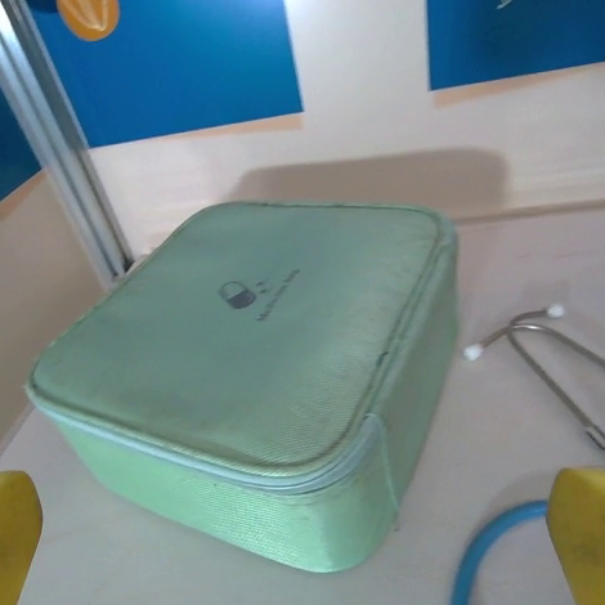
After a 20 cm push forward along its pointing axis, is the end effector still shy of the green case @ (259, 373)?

No

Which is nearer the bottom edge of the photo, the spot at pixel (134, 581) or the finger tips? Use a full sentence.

The spot at pixel (134, 581) is nearer the bottom of the photo than the finger tips.

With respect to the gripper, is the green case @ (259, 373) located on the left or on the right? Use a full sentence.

The green case @ (259, 373) is positioned to the gripper's left.

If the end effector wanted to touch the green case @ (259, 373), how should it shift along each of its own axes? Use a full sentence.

Using the gripper's own axes, the move from the fingertips to the green case @ (259, 373) is 1.6 cm left, 7.8 cm down and 16.2 cm forward.

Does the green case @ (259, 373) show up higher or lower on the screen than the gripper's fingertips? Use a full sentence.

The green case @ (259, 373) is higher in the photo.

